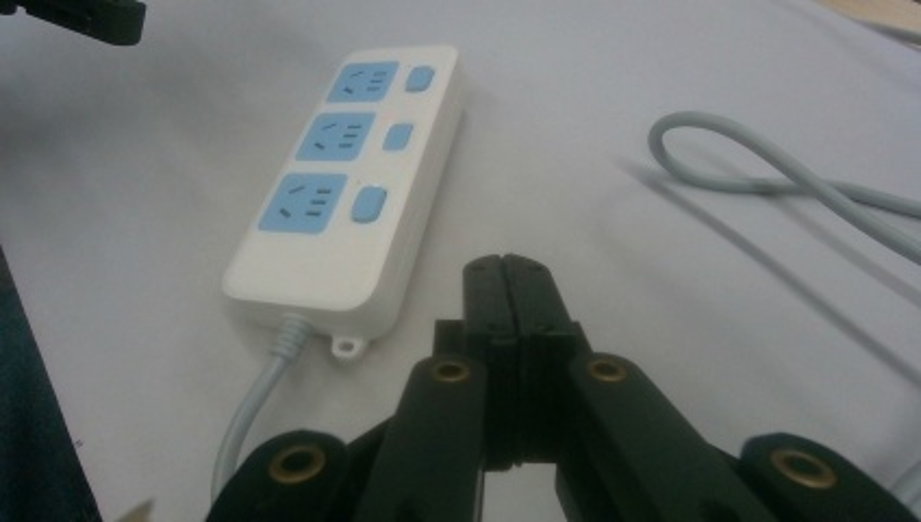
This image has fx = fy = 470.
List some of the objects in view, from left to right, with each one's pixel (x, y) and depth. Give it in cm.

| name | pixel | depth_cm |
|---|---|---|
| grey cable | [294, 331] | 18.4 |
| white power strip | [335, 240] | 19.5 |
| grey cable | [843, 199] | 22.4 |

